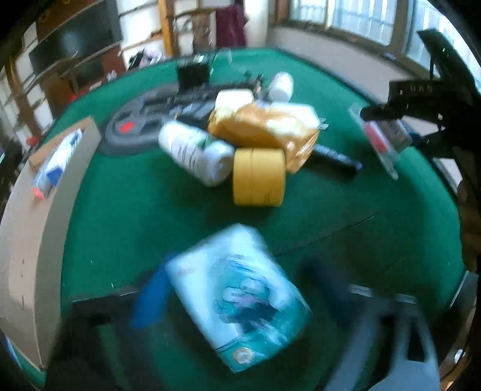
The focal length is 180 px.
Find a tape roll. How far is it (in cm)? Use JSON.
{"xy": [258, 177], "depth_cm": 11.4}
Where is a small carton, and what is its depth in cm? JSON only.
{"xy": [240, 298], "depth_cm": 8.1}
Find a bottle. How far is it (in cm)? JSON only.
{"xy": [195, 153], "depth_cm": 12.9}
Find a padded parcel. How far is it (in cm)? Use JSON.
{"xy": [265, 126], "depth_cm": 12.6}
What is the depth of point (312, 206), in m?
0.139
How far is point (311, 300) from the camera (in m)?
0.101
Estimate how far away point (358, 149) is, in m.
0.178
